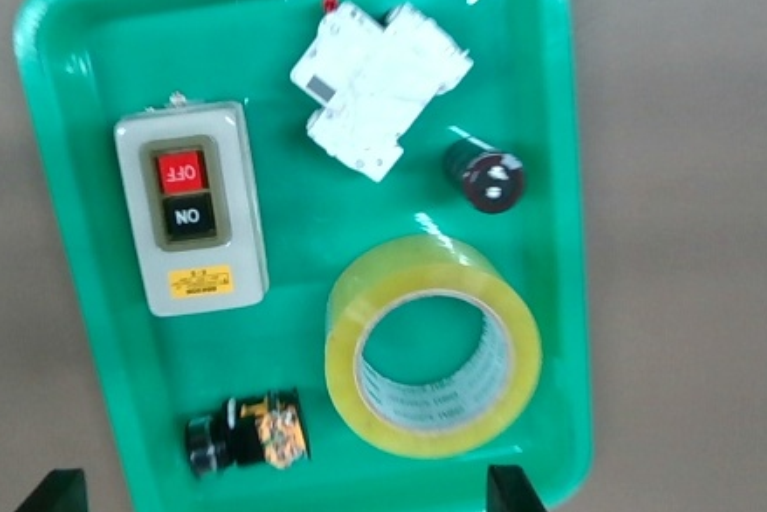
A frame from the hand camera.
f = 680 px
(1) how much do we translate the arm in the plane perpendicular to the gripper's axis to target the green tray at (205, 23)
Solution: Approximately 5.4 cm left and 14.7 cm up.
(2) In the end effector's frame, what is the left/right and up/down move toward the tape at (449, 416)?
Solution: You'd move 7.4 cm right and 6.0 cm down.
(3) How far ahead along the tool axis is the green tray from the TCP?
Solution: 19.1 cm along the approach axis.
